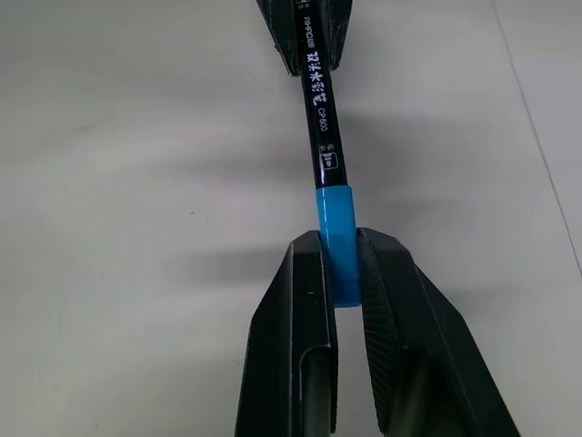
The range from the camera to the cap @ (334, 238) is 9.5 centimeters.
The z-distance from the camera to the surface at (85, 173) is 14.8 centimeters.
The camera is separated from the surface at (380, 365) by 7.1 centimeters.
